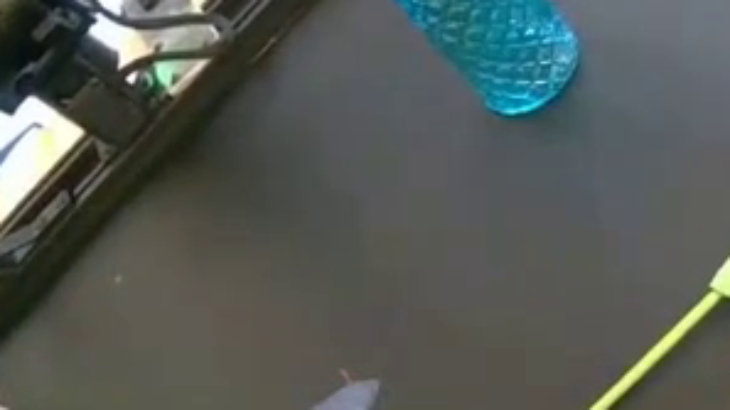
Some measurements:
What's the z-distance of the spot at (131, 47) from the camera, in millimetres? 588 millimetres
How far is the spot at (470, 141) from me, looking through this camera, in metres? 0.39 metres
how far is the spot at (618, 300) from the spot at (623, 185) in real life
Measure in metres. 0.05 metres
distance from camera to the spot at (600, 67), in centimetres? 36 centimetres
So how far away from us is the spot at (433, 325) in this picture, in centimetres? 35 centimetres
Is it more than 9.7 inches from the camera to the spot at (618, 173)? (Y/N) Y
